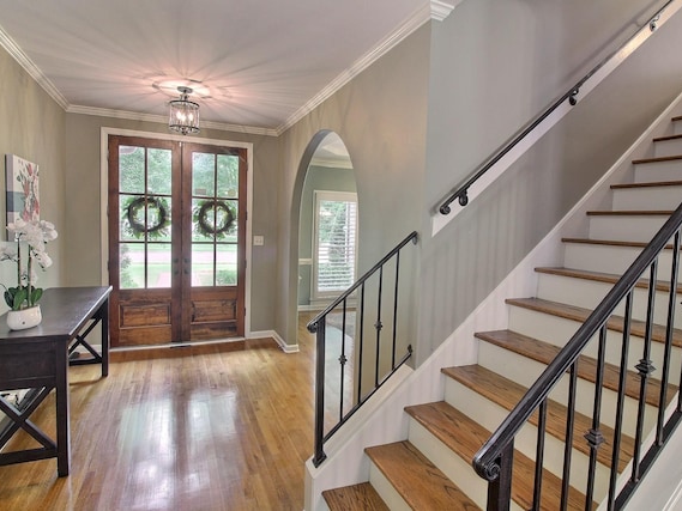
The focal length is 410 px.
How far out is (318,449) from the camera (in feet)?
6.83

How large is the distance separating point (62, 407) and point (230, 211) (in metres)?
2.94

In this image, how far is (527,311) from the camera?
7.62 feet

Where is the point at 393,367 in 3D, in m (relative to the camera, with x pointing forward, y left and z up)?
(2.41, -0.31, -0.66)

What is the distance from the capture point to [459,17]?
2.20 meters

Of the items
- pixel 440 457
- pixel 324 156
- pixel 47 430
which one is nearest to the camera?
pixel 440 457

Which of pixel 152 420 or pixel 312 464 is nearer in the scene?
pixel 312 464

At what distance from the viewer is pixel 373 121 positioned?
8.98 ft

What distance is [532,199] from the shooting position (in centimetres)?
251

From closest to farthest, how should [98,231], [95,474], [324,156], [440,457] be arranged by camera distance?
[440,457], [95,474], [98,231], [324,156]

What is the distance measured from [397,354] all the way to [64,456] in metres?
2.01

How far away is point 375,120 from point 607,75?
1515 mm

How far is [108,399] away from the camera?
11.2 ft

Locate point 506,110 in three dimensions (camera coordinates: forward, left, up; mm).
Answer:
(2380, -957, 839)

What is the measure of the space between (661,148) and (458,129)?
1.61 metres

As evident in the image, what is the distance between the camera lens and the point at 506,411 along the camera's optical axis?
186 centimetres

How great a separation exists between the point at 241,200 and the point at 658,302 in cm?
417

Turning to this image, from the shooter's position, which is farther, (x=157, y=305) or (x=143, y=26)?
(x=157, y=305)

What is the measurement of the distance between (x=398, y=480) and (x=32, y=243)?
2.42 metres

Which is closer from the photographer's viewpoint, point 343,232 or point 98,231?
point 98,231

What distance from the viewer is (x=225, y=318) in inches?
198

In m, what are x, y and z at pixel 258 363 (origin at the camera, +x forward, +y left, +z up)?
(4.34, 0.87, -1.13)

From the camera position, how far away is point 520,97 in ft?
7.93
